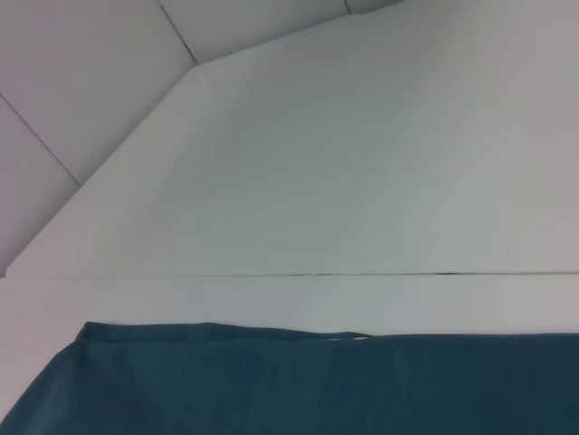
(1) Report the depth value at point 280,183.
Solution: About 0.642m
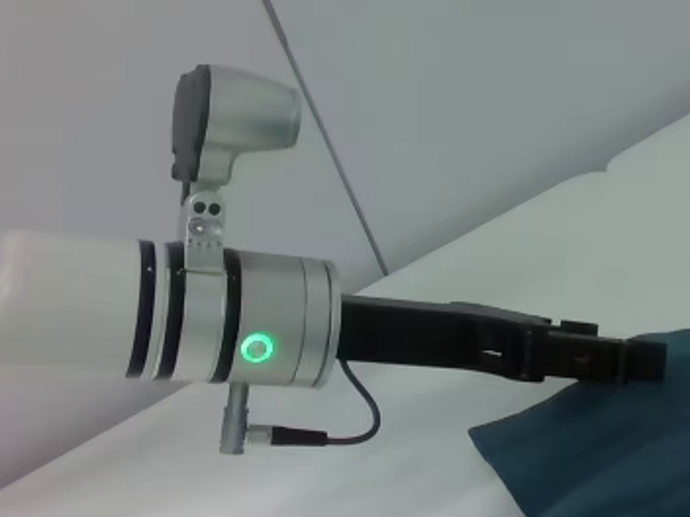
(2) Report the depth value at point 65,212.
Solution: About 0.825m
